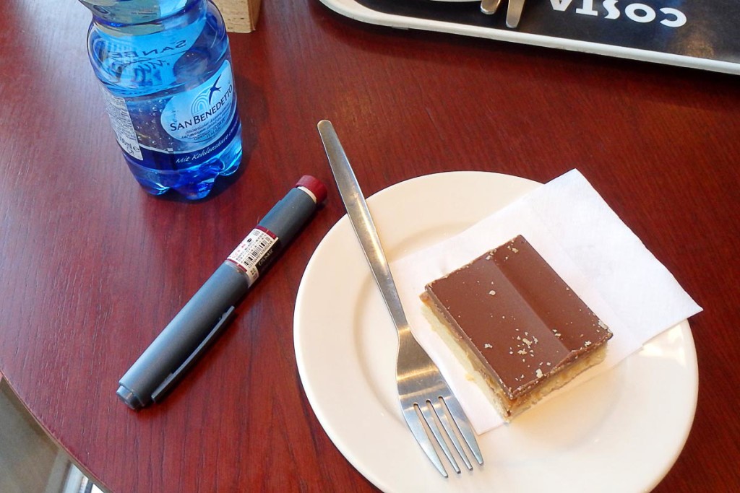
the fork handle located at column 362, row 221 distance to camera: 0.444m
the insulin pen located at column 217, row 299 z-depth: 0.418m
est. distance the fork tine located at column 463, row 427 to the chocolate topping located at column 517, row 315: 0.062m
the chocolate topping located at column 517, row 315 depth value: 0.415m
the insulin pen located at column 217, row 299 distance from the fork handle located at column 362, row 221: 0.085m
the fork tine located at column 463, row 427 distance from lens: 0.393m
